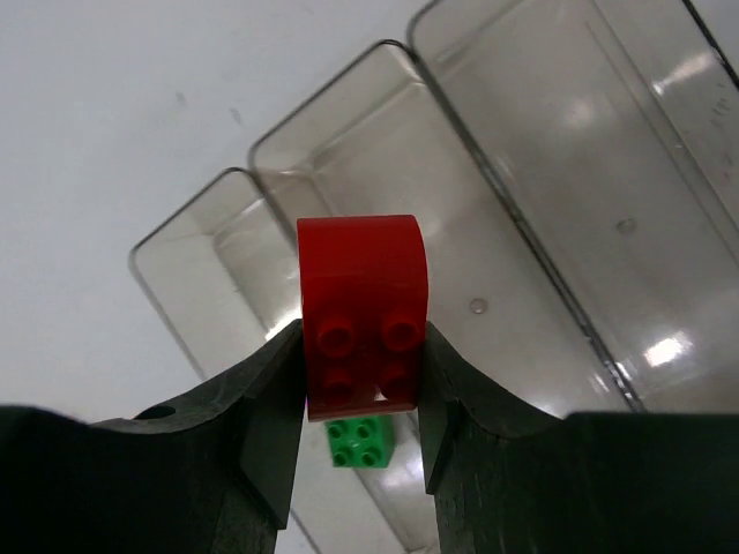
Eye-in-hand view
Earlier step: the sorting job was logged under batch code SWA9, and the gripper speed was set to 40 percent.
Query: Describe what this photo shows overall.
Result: A dark two-fingered gripper is holding a red toy brick with a curved top edge above some clear plastic bins. The bins sit side by side on a pale surface, and a green toy brick lies below the red one.
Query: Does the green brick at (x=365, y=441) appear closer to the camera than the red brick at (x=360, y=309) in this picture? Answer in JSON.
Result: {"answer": false}
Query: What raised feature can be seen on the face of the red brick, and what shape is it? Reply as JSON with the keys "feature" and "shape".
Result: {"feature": "studs", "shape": "round"}
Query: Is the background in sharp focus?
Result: No, the background looks soft and slightly blurry.
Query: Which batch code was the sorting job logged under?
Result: Batch code SWA9
